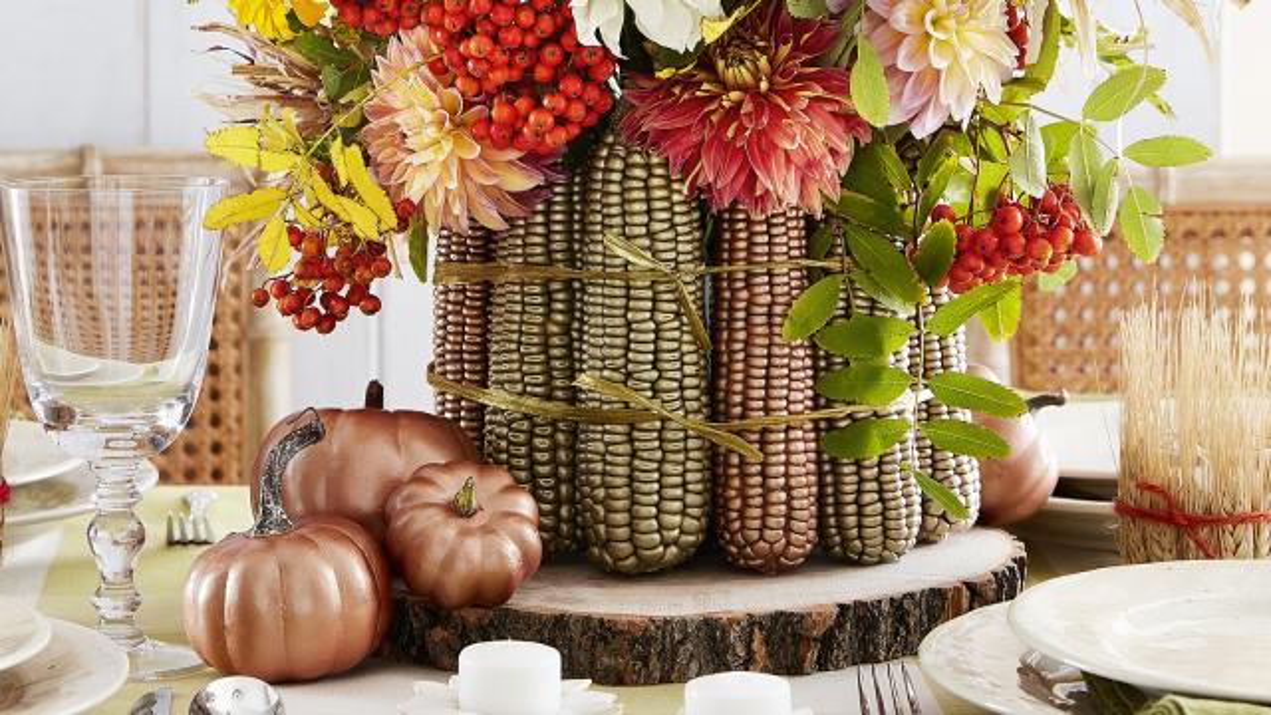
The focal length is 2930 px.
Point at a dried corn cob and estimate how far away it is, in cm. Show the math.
Position in the image: (642, 358)
Edge pixels: (630, 147), (646, 569)
Apparent size = √((646 − 630)² + (569 − 147)²) = 422 px
Physical size ≈ 18.3 cm
Distance from the camera = focal length × physical size / apparent size = 2930 × 18.3 / 422 = 127.1 cm
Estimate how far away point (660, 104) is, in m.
1.22
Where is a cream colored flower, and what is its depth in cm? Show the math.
Position in the image: (439, 145)
Edge pixels: (378, 60), (503, 229)
Apparent size = √((503 − 378)² + (229 − 60)²) = 210 px
Physical size ≈ 8.9 cm
Distance from the camera = focal length × physical size / apparent size = 2930 × 8.9 / 210 = 124.2 cm
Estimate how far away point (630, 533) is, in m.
1.27
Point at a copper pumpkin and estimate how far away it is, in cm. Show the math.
Position in the image: (288, 588)
Edge pixels: (251, 674), (320, 422)
Apparent size = √((320 − 251)² + (674 − 422)²) = 261 px
Physical size ≈ 10.6 cm
Distance from the camera = focal length × physical size / apparent size = 2930 × 10.6 / 261 = 119.0 cm
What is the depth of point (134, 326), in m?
1.23
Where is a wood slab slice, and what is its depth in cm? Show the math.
Position in the image: (723, 612)
Edge pixels: (384, 648), (1021, 582)
Apparent size = √((1021 − 384)² + (648 − 582)²) = 640 px
Physical size ≈ 27.1 cm
Distance from the camera = focal length × physical size / apparent size = 2930 × 27.1 / 640 = 124.1 cm
